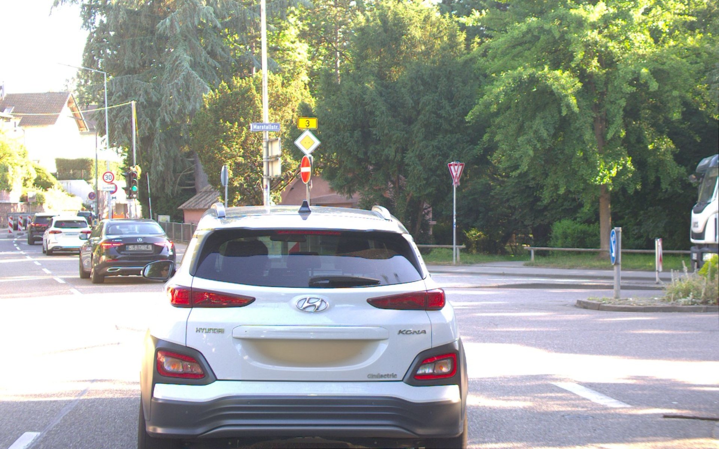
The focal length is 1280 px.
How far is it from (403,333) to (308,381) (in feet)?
1.77

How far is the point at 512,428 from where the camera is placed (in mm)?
9263

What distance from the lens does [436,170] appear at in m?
40.8

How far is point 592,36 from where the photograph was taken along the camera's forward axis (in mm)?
37160

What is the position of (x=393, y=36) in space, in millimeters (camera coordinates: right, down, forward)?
(1193, -6009, 42327)

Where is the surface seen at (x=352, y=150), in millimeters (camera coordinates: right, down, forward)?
(-142, -2257, 42190)

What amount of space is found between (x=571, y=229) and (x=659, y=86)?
16301 mm

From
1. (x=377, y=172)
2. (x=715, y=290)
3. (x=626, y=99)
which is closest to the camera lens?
(x=715, y=290)

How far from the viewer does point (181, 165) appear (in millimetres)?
66995

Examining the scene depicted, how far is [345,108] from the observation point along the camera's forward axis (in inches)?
1661

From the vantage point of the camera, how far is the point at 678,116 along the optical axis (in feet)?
131

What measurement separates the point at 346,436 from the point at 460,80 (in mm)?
34652

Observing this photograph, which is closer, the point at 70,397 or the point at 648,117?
the point at 70,397

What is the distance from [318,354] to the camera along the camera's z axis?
6.32m

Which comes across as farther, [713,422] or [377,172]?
[377,172]

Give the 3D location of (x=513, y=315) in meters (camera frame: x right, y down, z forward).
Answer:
(2.40, 1.46, 19.71)

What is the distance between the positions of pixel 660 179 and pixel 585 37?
6.24m

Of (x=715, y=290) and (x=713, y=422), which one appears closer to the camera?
(x=713, y=422)

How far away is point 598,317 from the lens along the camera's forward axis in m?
19.6

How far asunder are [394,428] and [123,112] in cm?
6034

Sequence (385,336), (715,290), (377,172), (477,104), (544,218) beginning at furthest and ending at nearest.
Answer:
(544,218) > (377,172) > (477,104) > (715,290) > (385,336)

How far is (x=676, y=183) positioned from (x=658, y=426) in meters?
31.2

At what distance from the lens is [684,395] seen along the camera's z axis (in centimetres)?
1147
